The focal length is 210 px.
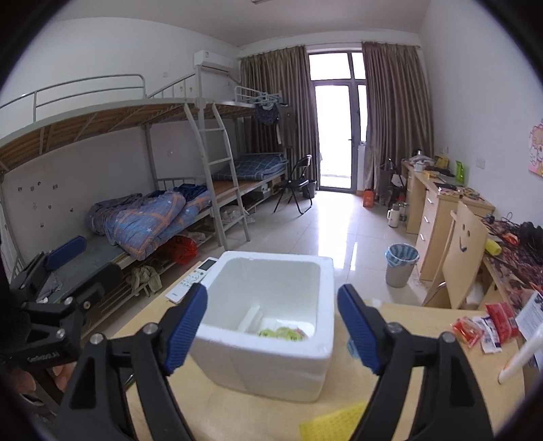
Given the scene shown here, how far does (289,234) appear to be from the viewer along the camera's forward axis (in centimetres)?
229.2

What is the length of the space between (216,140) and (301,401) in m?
3.517

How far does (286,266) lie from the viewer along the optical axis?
0.311 metres

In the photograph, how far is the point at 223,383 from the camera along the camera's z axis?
0.821 feet

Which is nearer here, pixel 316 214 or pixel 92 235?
pixel 92 235

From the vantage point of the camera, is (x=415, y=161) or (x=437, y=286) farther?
(x=415, y=161)

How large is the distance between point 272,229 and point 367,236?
108.3 centimetres

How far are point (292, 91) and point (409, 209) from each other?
2618mm

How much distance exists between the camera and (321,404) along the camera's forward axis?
224mm

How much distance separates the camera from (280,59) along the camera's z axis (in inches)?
106.93

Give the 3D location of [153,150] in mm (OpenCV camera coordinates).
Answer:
(-1475, -1011, 2154)

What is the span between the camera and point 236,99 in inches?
81.13

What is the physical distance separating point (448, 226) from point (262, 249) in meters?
1.656

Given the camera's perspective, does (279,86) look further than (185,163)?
Yes

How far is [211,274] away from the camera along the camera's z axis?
0.289 meters

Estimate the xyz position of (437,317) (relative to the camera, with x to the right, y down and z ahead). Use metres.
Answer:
(0.361, 0.188, 0.318)

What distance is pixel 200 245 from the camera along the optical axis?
2.058 m

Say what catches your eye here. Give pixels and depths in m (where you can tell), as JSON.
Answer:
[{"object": "yellow cloth", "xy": [334, 424]}, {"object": "white foam box", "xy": [268, 359], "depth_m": 0.175}, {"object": "green soft pack", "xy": [283, 333], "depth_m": 0.266}]
